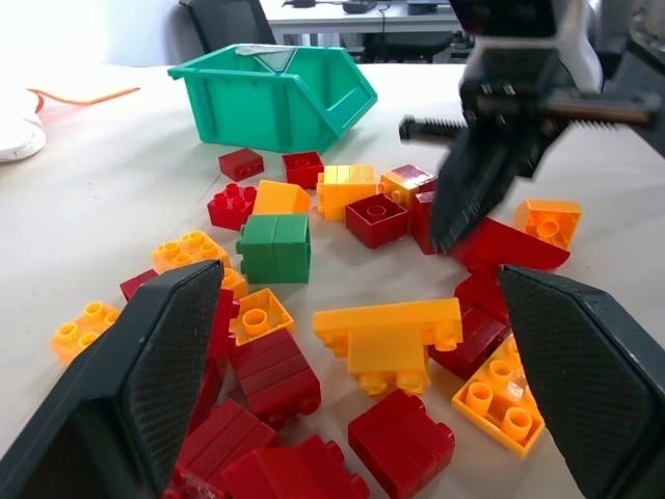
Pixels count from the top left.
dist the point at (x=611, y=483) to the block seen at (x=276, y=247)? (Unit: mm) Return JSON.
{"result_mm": 190}
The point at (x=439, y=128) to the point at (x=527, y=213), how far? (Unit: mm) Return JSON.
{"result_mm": 78}
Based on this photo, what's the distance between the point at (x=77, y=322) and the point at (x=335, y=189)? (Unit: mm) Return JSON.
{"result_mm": 175}
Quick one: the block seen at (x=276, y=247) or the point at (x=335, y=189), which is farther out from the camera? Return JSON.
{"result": "point at (x=335, y=189)"}
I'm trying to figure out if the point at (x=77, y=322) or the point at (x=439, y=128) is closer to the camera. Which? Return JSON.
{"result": "point at (x=77, y=322)"}
